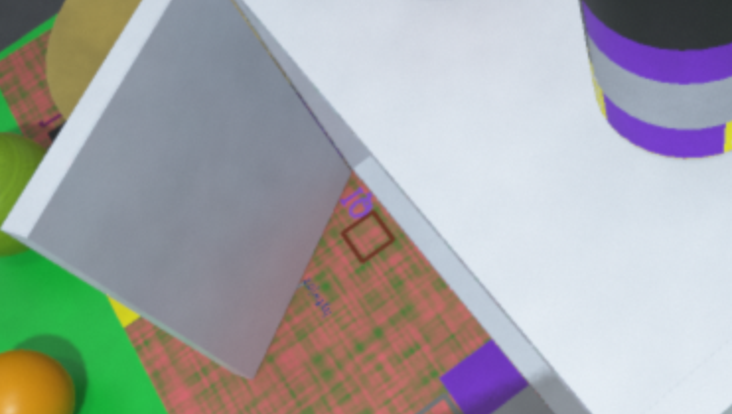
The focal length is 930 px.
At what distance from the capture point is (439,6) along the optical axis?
1.301 ft

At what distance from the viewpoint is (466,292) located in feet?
1.836

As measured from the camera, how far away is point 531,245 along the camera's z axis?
33.5 centimetres

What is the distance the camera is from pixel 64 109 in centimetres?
71.3

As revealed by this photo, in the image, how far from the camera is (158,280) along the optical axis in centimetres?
48.9

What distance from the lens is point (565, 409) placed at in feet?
1.673

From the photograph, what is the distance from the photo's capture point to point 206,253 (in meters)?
0.518

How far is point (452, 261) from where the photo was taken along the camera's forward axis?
572 millimetres

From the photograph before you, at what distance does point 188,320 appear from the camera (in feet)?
1.705
